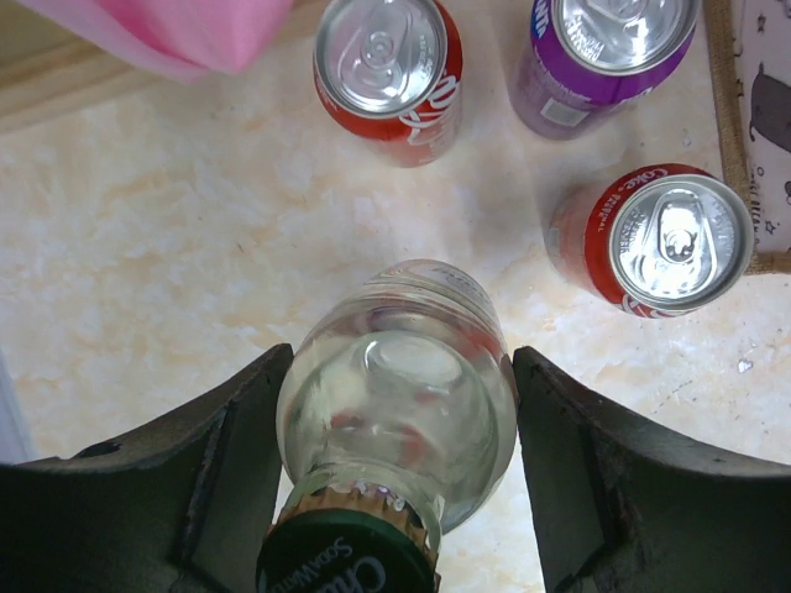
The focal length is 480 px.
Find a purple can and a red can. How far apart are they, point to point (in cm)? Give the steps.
Purple can: pixel (597, 54), depth ~ 18.7 cm
Red can: pixel (388, 62), depth ~ 19.4 cm
Gap across the image ~ 8.2 cm
Depth gap = 19.4 - 18.7 = 0.7 cm
Total distance = sqrt(gap across the image**2 + depth gap**2) = sqrt(8.2**2 + 0.7**2) = 8.2 cm
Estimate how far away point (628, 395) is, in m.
0.312
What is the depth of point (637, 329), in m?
0.307
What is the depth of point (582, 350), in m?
0.312
